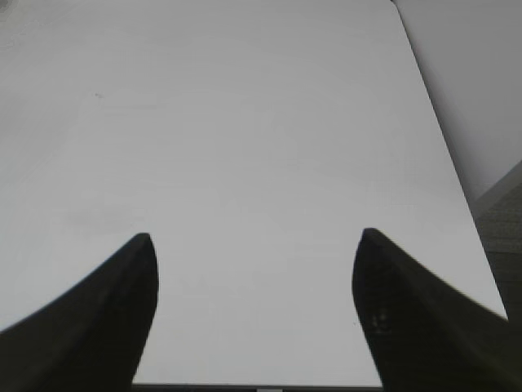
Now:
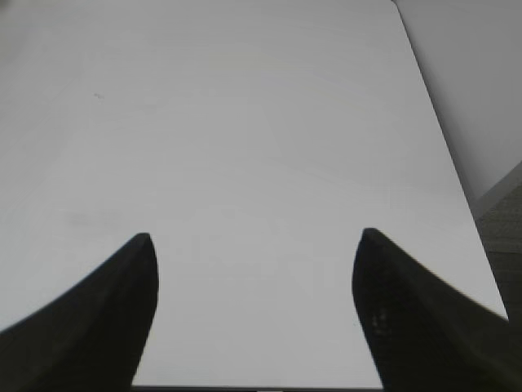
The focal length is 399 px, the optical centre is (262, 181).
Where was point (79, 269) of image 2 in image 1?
[80, 269]
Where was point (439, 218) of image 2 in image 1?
[438, 218]
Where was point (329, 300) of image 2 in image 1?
[329, 300]
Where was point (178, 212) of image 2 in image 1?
[178, 212]
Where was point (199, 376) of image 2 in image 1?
[199, 376]
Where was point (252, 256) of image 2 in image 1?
[252, 256]
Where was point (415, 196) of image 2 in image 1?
[415, 196]
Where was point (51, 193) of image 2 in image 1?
[52, 193]
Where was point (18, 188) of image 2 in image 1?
[19, 188]
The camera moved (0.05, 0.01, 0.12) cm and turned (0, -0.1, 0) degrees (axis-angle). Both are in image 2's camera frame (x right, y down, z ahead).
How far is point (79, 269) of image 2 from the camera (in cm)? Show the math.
Same point in image 1: (80, 269)
Lens distortion: small
Corrected for the turn = (80, 269) rotated by (0, 0.1, 0) degrees = (81, 269)
Shift in x = 81 - 79 = 2 px, too small to triangulate
Depth by eye ≈ 33.0 cm
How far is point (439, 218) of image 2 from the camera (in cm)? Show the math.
Same point in image 1: (438, 218)
Lens distortion: small
Corrected for the turn = (438, 218) rotated by (0, 0.1, 0) degrees = (439, 218)
Shift in x = 439 - 439 = 0 px, too small to triangulate
Depth by eye ≈ 40.5 cm
